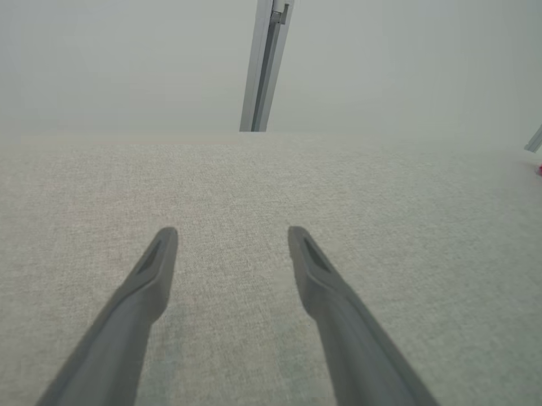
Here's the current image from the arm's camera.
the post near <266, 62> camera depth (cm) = 56
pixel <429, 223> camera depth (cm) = 22
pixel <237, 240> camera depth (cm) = 17
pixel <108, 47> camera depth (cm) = 43
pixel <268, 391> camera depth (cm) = 11
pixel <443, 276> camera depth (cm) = 18
